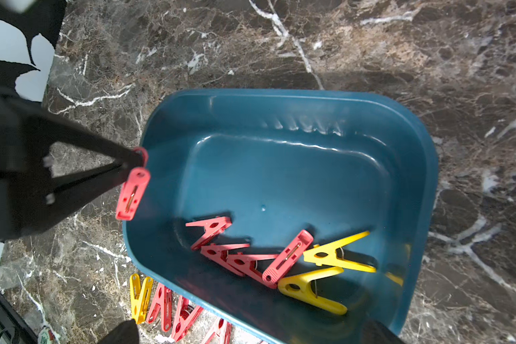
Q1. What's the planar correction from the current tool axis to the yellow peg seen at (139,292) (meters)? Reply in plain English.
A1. To center the yellow peg seen at (139,292) on the tool axis, the gripper moves 0.144 m left and 0.143 m down.

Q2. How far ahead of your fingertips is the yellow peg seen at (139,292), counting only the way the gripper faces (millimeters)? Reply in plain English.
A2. To be level with the yellow peg seen at (139,292), the gripper must still advance 150 mm.

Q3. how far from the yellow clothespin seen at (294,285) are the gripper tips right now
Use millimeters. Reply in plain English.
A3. Measured at the fingertips, my distance to the yellow clothespin seen at (294,285) is 119 mm.

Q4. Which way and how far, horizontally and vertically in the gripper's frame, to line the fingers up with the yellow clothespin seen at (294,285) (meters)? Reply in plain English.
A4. To center the yellow clothespin seen at (294,285) on the tool axis, the gripper moves 0.041 m right and 0.067 m down.

